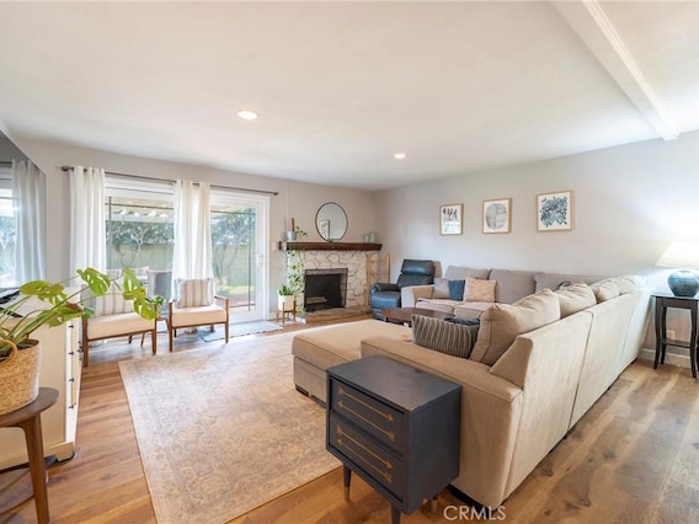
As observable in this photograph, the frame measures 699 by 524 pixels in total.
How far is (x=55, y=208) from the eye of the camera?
11.6ft

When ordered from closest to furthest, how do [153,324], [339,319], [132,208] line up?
[153,324]
[132,208]
[339,319]

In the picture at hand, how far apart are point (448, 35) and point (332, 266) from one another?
439 centimetres

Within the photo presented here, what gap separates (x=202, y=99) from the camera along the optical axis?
2432mm

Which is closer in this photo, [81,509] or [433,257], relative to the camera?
[81,509]

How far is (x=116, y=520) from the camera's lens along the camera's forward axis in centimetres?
136

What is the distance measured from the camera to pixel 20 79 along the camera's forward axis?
2.13 m

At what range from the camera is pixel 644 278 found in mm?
3518

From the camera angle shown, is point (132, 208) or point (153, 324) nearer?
point (153, 324)

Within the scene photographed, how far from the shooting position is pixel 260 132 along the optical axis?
10.3ft

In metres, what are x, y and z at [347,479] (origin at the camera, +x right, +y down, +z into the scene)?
(-0.01, 1.02, 1.55)

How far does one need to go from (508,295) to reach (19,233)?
4.86 meters

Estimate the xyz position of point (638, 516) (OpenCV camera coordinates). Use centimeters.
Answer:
(127, 112, 150)

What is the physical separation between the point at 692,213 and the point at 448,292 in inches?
102

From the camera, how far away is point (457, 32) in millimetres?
1731

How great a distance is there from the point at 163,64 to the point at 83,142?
7.30 feet

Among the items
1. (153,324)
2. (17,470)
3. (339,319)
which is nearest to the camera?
(17,470)

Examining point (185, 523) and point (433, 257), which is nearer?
point (185, 523)

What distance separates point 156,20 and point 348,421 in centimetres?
214

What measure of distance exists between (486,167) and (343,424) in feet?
13.8

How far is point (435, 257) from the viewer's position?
5535 mm

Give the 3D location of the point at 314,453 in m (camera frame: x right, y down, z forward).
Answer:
(-0.20, 1.09, 1.86)

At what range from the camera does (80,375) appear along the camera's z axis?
2.67 m
